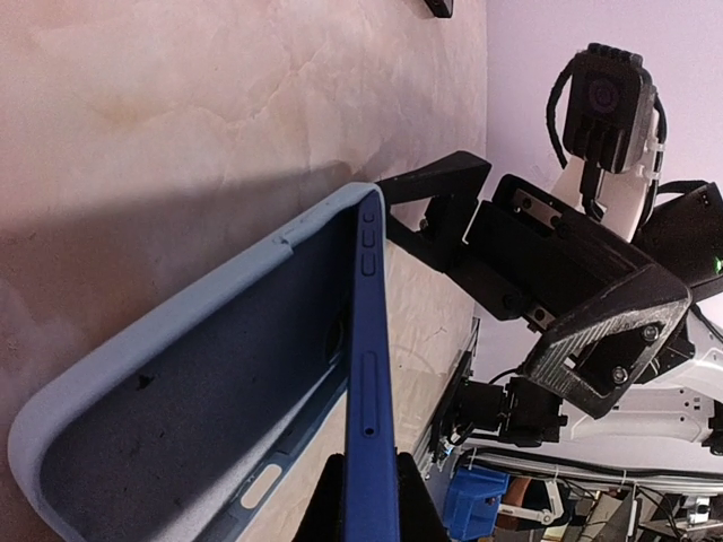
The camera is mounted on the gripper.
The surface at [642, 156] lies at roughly 5.8 inches from the camera.
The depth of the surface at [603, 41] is 19.4 inches.
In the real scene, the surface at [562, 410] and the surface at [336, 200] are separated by 17.2 inches, point to point.
